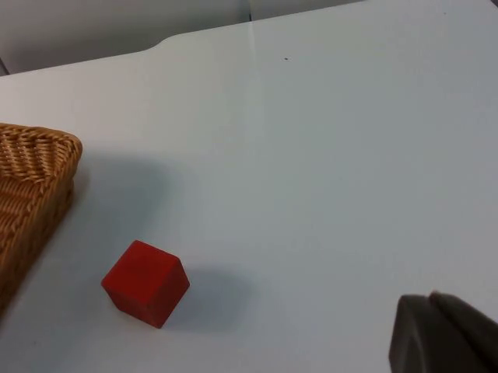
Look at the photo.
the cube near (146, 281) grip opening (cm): 6.5
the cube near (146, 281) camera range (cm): 39.4
